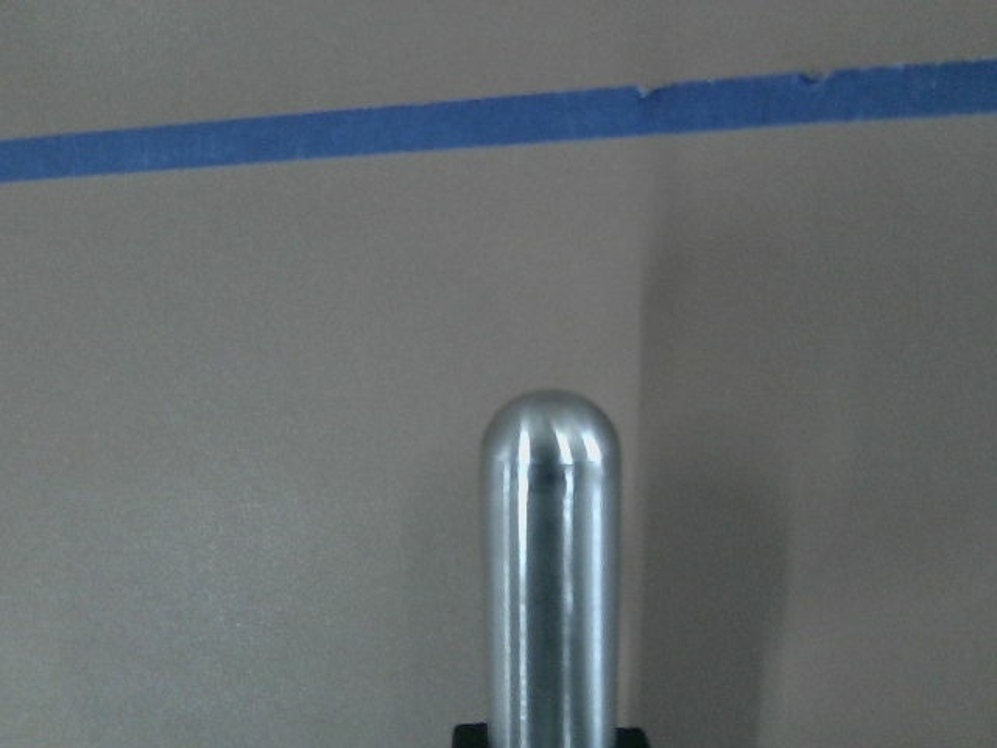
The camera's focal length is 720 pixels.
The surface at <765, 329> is 0.0 centimetres above the tabletop.
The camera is 16.0 centimetres above the tabletop.
